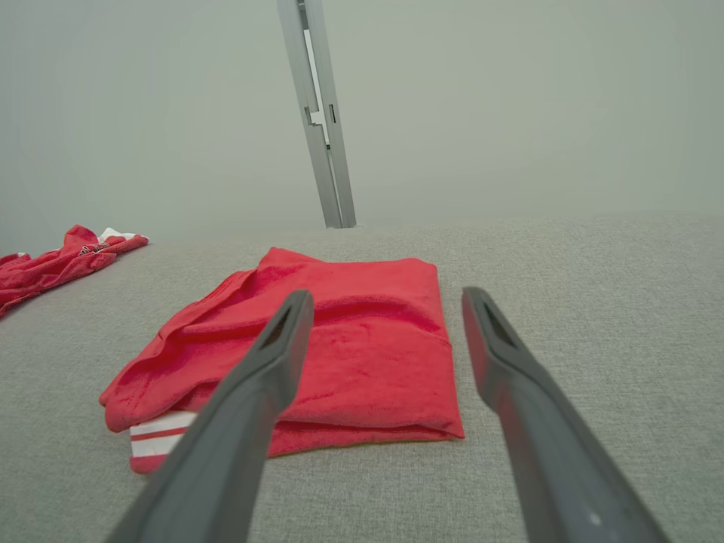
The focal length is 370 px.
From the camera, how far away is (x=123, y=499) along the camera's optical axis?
22.1 centimetres

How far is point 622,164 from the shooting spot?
0.713m

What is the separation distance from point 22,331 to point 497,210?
31.34 inches

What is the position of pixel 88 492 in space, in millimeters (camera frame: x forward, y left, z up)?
(228, 169, -137)

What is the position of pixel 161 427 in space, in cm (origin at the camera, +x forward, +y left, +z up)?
(22.4, 11.9, -9.3)

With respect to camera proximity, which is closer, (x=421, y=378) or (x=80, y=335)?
(x=421, y=378)

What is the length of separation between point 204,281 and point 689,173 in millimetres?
891

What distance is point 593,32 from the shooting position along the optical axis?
61.6 cm

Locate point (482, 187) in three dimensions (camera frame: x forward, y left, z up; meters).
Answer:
(0.780, -0.255, 0.177)

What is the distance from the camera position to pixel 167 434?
222 millimetres

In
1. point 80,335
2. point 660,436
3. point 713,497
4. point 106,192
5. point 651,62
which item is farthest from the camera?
point 106,192

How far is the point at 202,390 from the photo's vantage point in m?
0.228

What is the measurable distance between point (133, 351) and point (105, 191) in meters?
0.781

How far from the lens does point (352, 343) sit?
0.814ft

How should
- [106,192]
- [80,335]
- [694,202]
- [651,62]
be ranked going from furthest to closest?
1. [106,192]
2. [694,202]
3. [651,62]
4. [80,335]

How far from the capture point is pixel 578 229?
1.370 ft

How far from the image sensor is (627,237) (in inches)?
15.39

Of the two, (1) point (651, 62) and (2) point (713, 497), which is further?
(1) point (651, 62)

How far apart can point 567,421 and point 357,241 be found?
0.410 meters

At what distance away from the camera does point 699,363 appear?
23.2 centimetres

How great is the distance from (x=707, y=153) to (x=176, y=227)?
1171 mm

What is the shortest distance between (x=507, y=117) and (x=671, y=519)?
693 mm

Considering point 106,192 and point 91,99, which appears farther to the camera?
point 106,192
